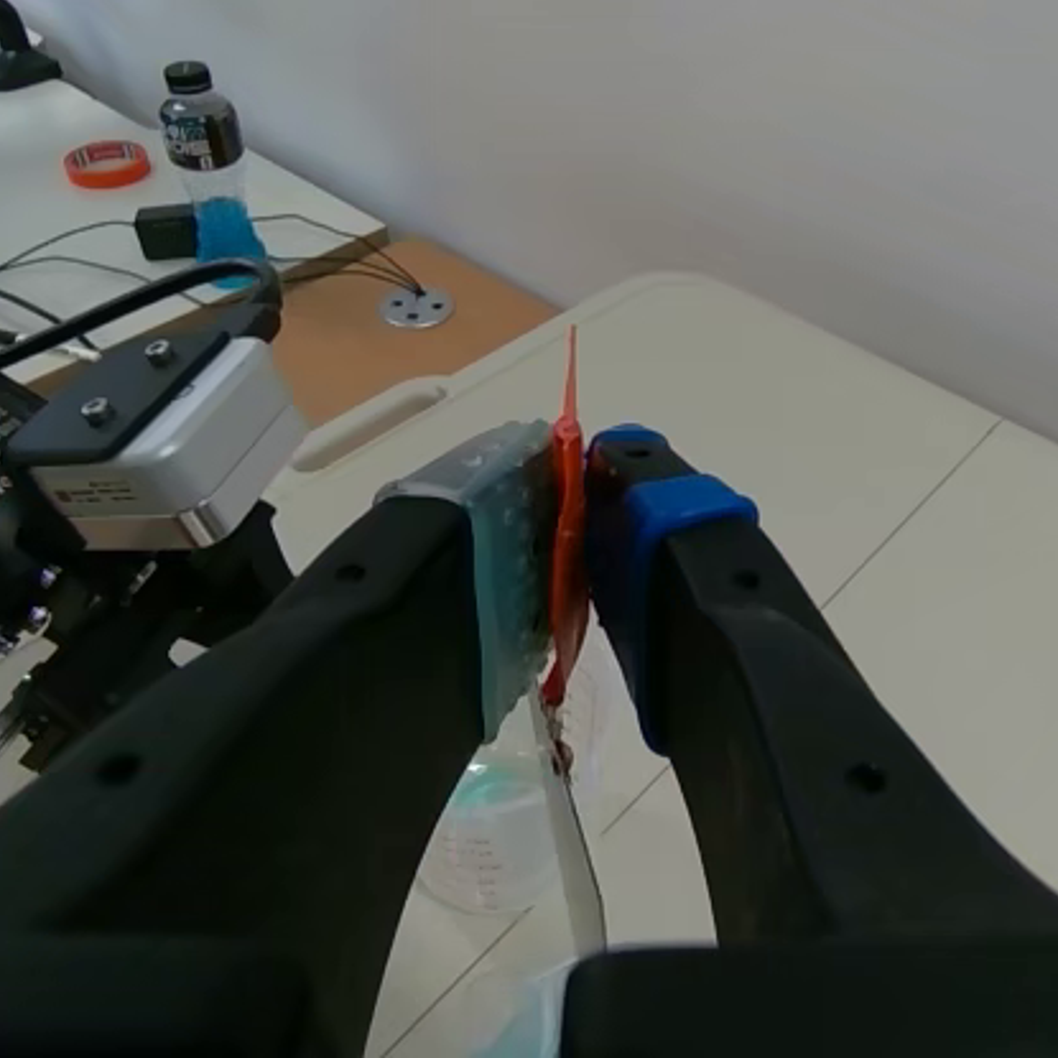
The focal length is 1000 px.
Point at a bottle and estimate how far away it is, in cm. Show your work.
Pixel: (197, 115)
Opposite edges: (180, 168), (242, 155)
Size in the image = sqrt((242 - 180)^2 + (168 - 155)^2) = 63 px
Actual size ≈ 6.0 cm
Depth = focal length * actual size / size in the image = 1000 * 6.0 / 63 = 95.2 cm
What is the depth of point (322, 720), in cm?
7.6
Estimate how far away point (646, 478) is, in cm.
11.0
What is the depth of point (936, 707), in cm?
46.3
